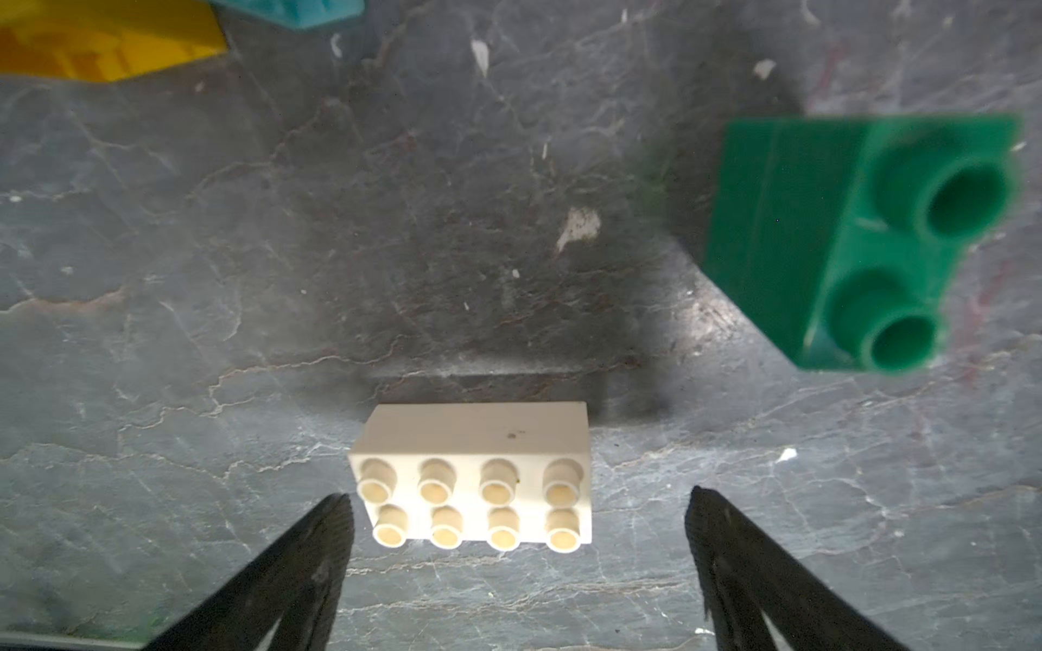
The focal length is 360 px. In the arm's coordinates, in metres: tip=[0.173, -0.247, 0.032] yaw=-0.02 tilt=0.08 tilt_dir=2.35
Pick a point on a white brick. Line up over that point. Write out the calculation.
White brick: pixel (470, 479)
Where the gripper would land: (520, 512)
Offset right in the image ~ -0.013 m
Offset up in the image ~ 0.010 m
Image right, in the arm's axes = (cos(yaw), sin(yaw)) = (cos(-0.02), sin(-0.02)) = (1.000, -0.020)
Image up, in the arm's axes = (-sin(yaw), cos(yaw)) = (0.020, 1.000)
Move = offset right * image right + offset up * image up = -0.013 * (1.000, -0.020) + 0.010 * (0.020, 1.000) = (-0.013, 0.010) m
Goal = tip + move = (0.173, -0.247) + (-0.013, 0.010) = (0.160, -0.237) m
Length of the move = sqrt((-0.013)**2 + 0.010**2) = 0.016 m
Lined up before the move (within 0.02 m)? 0.016 < 0.02, so yes
